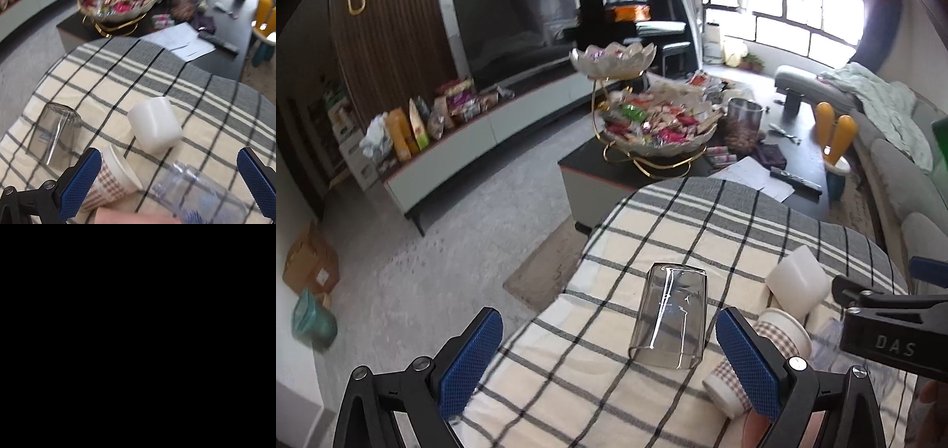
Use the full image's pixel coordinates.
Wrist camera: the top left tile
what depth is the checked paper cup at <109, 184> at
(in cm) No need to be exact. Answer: 18 centimetres.
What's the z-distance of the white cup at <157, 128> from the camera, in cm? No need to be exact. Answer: 22 centimetres.
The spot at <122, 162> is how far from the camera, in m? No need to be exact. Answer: 0.21 metres.
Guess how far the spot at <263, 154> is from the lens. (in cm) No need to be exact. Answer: 24 centimetres.
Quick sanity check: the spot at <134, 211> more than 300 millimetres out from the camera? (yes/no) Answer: No.
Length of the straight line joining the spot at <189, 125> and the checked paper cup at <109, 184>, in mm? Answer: 165 millimetres.
